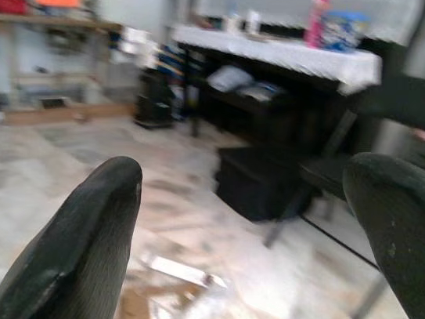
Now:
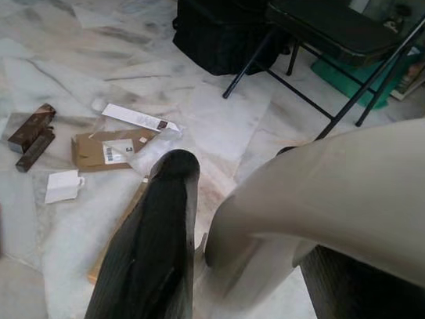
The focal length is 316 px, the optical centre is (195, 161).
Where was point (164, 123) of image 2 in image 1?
[211, 278]
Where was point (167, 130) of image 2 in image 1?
[214, 286]
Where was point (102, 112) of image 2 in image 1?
[150, 265]
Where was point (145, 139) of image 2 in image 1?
[192, 296]
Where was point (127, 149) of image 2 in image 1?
[174, 306]
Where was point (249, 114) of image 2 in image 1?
[293, 265]
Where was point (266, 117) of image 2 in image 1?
[312, 267]
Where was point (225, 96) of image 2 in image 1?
[267, 246]
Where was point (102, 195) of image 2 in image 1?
out of view
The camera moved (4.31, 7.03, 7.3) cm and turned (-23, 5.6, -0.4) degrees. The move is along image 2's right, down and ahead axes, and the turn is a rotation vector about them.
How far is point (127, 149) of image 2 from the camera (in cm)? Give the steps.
Match in image 1: (174, 306)
Lens distortion: small
With the camera's turn undone = (174, 306) rotated by (23, -5.6, 0.4) degrees = (145, 171)
Parallax in y = 171 - 149 = 22 px
Pixels from centre = 171 - 161 = 10 px
Depth = (focal length · move down - pixels from centre · move ahead) / parallax = (316 · 7.03 - 10 · 7.3) / 22 = (2221.48 - 73) / 22 = 2148.48 / 22 = 97.7 cm
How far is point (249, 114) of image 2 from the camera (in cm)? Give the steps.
Match in image 1: (293, 265)
Lens distortion: small
With the camera's turn undone = (293, 265) rotated by (23, -5.6, 0.4) degrees = (256, 134)
Parallax in y = 134 - 114 = 20 px
Pixels from centre = 134 - 161 = -27 px
Depth = (focal length · move down - pixels from centre · move ahead) / parallax = (316 · 7.03 - (-27) · 7.3) / 20 = (2221.48 - (-197.1)) / 20 = 2418.58 / 20 = 120.9 cm
